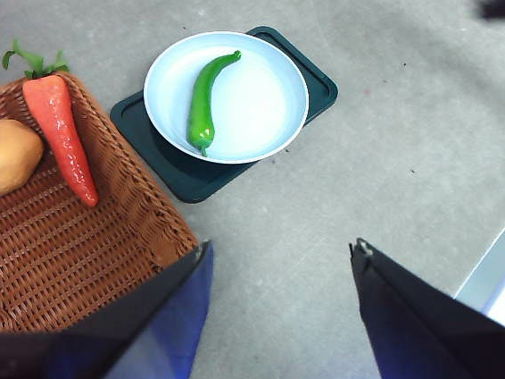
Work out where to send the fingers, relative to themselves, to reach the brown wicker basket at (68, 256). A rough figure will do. 210 millimeters left, 144 millimeters down and 227 millimeters forward to get there.
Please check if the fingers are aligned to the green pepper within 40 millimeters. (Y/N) N
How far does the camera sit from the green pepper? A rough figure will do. Estimated at 456 millimeters.
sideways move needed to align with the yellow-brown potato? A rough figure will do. It's 255 millimeters left.
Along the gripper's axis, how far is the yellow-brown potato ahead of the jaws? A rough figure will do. Roughly 260 millimeters.
